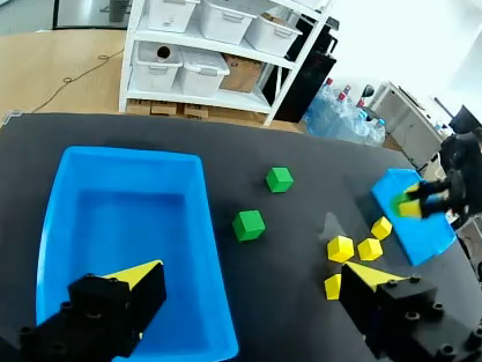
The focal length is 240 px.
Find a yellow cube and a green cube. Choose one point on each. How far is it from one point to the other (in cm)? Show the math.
Yellow cube: at (341, 245), depth ~ 34.5 cm
Green cube: at (249, 226), depth ~ 31.2 cm
Difference in the image plane ~ 14.7 cm
Depth difference = 34.5 - 31.2 = 3.3 cm
Total distance = sqrt(difference in the image plane**2 + depth difference**2) = sqrt(14.7**2 + 3.3**2) = 15.1 cm
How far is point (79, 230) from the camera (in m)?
0.234
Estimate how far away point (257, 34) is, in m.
1.371
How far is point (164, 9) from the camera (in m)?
1.049
